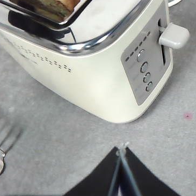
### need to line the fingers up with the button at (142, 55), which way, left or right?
Right

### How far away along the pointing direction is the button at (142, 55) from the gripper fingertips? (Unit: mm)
152 mm

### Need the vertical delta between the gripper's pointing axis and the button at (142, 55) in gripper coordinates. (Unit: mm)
Up by 26 mm

